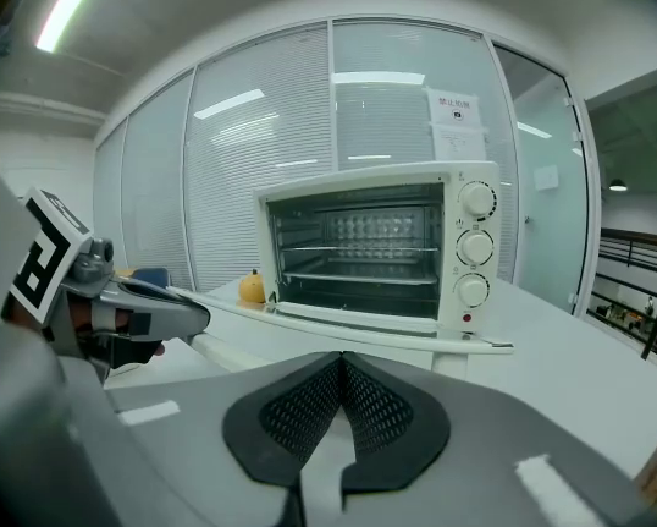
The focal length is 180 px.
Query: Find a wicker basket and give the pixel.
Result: wicker basket not found
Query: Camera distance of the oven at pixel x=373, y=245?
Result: roughly 505 mm
